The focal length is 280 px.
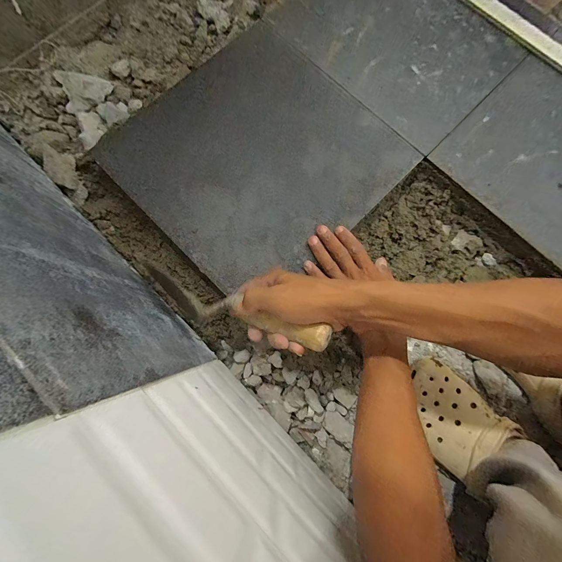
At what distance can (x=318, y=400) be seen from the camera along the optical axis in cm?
43.7

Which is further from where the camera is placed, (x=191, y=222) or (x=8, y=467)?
(x=191, y=222)

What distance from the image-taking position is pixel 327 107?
490 mm

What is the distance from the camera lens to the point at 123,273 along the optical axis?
15.05 inches

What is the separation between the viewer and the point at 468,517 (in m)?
0.413

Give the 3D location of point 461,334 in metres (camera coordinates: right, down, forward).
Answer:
(0.169, 0.050, 0.262)

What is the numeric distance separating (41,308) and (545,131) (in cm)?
73.0

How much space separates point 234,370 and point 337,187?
1.112ft

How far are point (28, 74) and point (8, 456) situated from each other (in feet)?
2.551

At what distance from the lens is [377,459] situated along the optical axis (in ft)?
0.795

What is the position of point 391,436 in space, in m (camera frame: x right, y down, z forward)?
(0.103, 0.146, 0.263)

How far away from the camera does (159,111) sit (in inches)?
18.81

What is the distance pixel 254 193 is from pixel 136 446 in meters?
0.386

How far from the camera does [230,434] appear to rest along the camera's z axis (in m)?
0.253

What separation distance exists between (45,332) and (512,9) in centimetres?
85.6

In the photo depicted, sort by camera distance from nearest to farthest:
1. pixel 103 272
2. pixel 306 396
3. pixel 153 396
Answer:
pixel 153 396 → pixel 103 272 → pixel 306 396

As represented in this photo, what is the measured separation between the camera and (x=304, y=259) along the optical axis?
430 mm

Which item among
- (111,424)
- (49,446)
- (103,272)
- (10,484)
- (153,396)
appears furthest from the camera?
(103,272)

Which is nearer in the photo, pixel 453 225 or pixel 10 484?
pixel 10 484

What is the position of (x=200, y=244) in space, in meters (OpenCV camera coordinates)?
(-0.123, -0.057, 0.432)

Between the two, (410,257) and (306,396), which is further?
(410,257)

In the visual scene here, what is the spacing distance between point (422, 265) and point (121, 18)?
0.800 m

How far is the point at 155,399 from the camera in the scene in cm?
19.7
